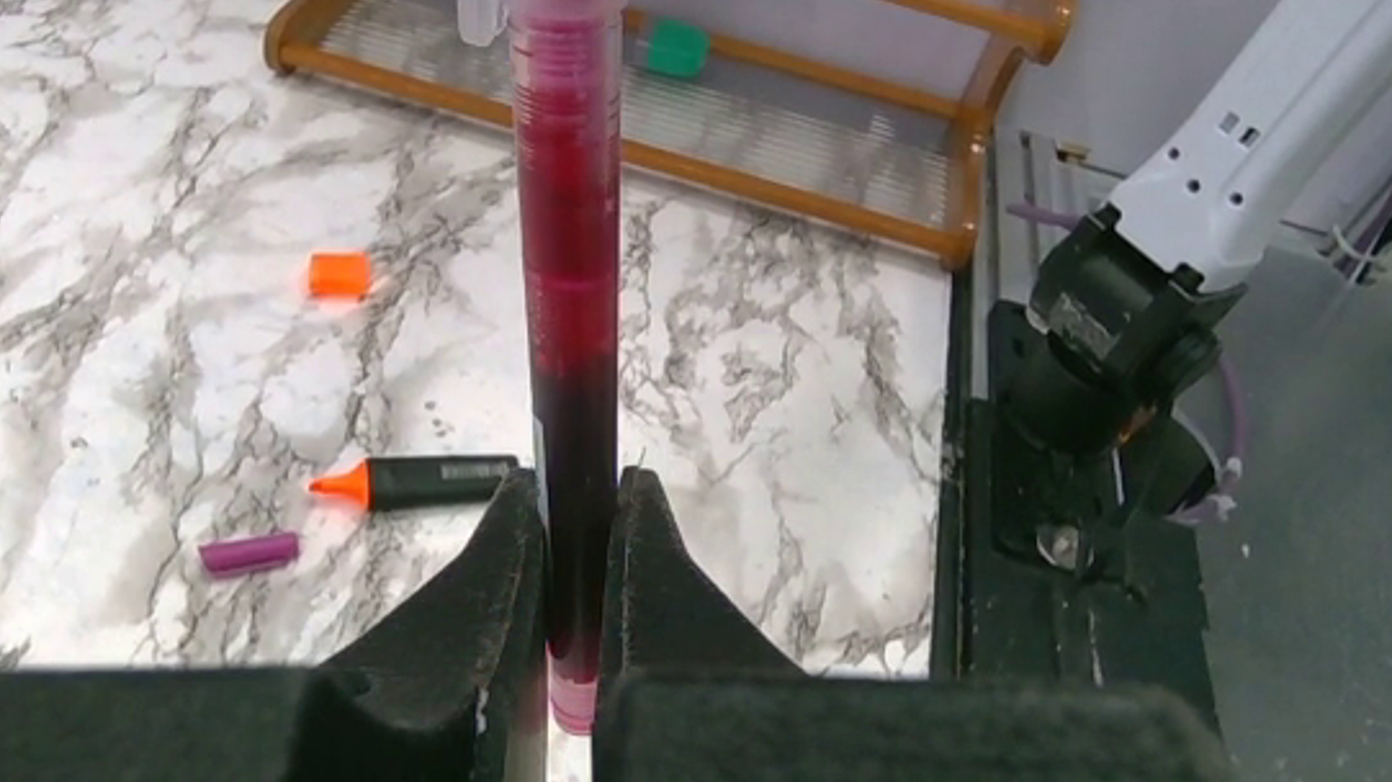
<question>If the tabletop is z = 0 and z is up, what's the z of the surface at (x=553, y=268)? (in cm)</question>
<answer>Approximately 34.6 centimeters</answer>
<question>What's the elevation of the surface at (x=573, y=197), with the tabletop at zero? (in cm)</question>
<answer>Approximately 35.4 centimeters</answer>
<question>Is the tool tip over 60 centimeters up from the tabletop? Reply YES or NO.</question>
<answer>NO</answer>
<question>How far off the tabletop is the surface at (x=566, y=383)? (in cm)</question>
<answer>Approximately 33.2 centimeters</answer>
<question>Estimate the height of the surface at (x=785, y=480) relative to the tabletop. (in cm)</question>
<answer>Approximately 0.0 centimeters</answer>
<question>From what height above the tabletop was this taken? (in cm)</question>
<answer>Approximately 41.4 centimeters</answer>
